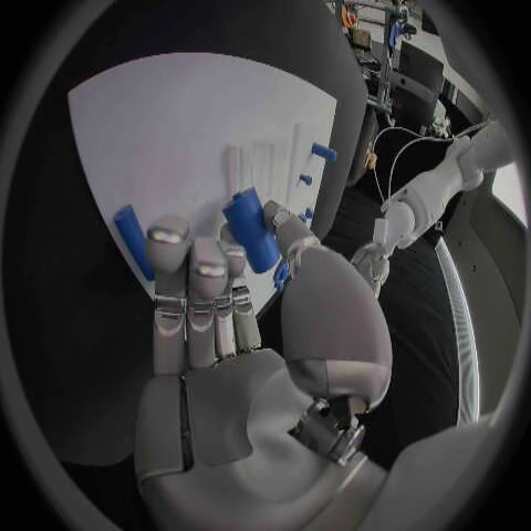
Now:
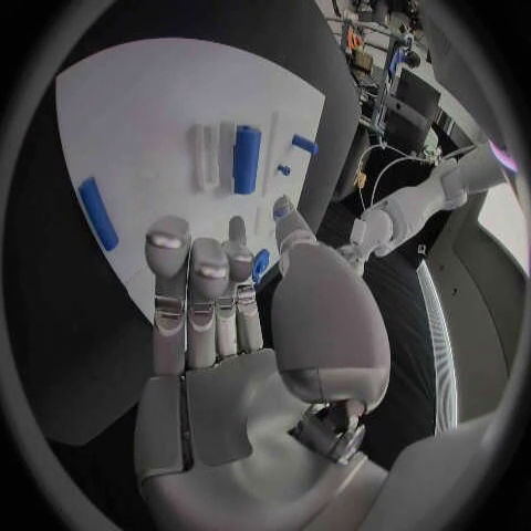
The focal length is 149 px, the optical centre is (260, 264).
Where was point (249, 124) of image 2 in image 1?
[275, 140]
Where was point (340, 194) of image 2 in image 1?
[353, 178]
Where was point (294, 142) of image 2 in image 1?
[314, 151]
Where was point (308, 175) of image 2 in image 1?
[325, 174]
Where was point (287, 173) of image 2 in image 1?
[309, 182]
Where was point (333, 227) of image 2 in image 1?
[349, 213]
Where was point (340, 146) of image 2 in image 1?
[352, 137]
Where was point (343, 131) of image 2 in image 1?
[354, 121]
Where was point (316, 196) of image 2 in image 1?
[333, 191]
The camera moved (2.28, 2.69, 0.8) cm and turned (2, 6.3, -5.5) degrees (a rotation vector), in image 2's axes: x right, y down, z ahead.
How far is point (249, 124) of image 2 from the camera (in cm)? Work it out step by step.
Same point in image 1: (275, 140)
Lens distortion: too large to triangulate
Depth by eye ≈ 15.2 cm
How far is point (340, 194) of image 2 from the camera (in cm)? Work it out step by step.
Same point in image 1: (353, 178)
Lens distortion: too large to triangulate
Depth by eye ≈ 124.6 cm
